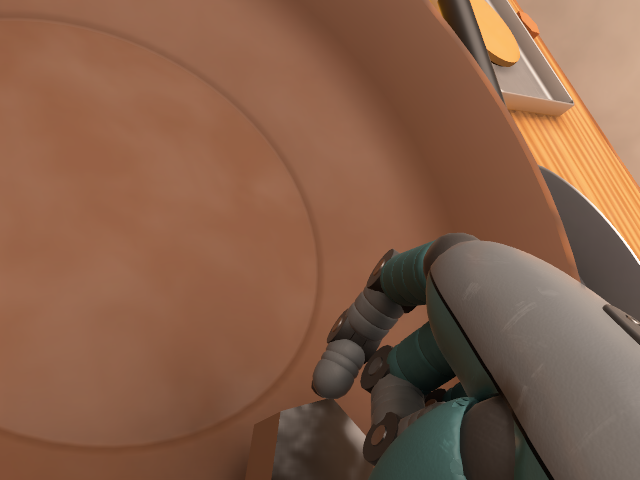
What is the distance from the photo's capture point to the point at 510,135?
0.305 metres

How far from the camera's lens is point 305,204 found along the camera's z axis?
1.002 ft

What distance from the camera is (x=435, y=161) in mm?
320

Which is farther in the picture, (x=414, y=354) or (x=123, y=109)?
(x=123, y=109)

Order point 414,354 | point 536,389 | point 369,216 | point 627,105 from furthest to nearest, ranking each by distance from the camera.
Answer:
point 627,105
point 369,216
point 414,354
point 536,389

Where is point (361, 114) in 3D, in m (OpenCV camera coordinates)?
(0.024, -0.074, 0.334)

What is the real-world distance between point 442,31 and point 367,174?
91 millimetres

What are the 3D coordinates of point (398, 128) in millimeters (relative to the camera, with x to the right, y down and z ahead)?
(45, -65, 330)

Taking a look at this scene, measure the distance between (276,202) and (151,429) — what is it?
0.132 meters

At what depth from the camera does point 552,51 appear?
3.149 m

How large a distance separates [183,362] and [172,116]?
0.126 meters

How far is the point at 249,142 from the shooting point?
30.6 cm

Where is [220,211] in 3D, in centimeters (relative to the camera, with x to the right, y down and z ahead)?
(-4.7, -1.3, 27.0)

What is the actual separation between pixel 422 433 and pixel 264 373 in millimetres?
148

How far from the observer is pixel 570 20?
3.065 metres

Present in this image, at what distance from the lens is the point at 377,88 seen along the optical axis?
334 mm

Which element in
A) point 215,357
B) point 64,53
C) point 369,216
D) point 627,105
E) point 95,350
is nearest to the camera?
point 95,350

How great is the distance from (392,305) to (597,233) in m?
0.324

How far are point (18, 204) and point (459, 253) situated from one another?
0.168 m

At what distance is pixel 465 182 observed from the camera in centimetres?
30.9

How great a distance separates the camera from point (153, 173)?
258mm

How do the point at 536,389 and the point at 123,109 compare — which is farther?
the point at 123,109
